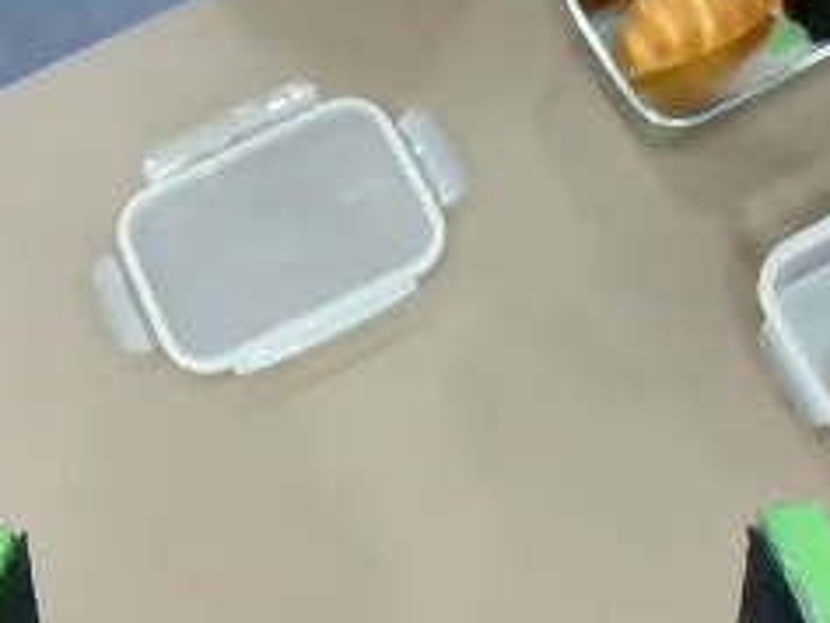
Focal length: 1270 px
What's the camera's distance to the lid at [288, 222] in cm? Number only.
78.2

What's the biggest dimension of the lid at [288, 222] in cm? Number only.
23.2

